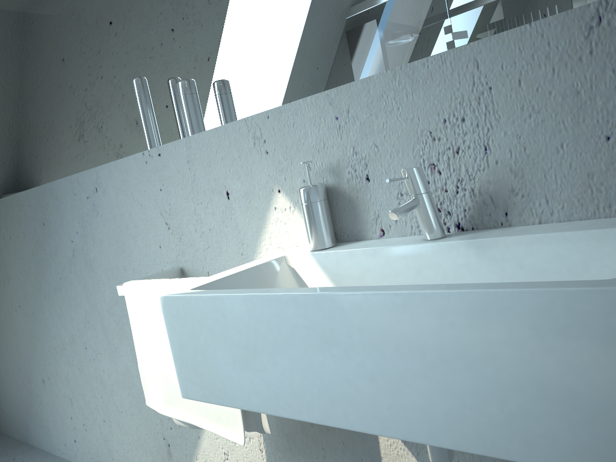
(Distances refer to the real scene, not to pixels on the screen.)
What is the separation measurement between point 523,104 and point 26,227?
2043 millimetres

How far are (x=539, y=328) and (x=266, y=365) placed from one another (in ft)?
1.42

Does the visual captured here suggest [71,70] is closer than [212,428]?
No

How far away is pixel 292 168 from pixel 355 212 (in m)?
0.20

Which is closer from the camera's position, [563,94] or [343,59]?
[563,94]

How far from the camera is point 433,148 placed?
40.2 inches

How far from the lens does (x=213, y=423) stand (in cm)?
131

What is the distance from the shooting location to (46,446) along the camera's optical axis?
102 inches

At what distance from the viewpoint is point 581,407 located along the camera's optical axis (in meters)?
0.55

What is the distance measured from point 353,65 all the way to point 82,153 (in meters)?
1.28

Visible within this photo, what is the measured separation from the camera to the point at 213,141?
55.2 inches

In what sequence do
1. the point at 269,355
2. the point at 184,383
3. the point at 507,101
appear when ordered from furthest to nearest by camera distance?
1. the point at 184,383
2. the point at 507,101
3. the point at 269,355

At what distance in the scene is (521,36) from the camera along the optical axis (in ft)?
2.89

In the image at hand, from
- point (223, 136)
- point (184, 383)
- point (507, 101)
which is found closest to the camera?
point (507, 101)

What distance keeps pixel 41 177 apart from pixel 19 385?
3.58ft

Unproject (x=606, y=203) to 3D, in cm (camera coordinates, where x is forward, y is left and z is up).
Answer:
(85, -48, 4)

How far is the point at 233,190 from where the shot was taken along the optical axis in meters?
1.39

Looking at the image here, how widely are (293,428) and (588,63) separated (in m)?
1.10

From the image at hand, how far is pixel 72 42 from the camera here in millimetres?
1941

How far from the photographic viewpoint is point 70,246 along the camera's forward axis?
79.4 inches

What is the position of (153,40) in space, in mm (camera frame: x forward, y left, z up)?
(1655, 479, 591)

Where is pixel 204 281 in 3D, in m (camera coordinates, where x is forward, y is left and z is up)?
(1.06, 0.20, -0.10)

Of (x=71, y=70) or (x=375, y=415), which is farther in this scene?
(x=71, y=70)
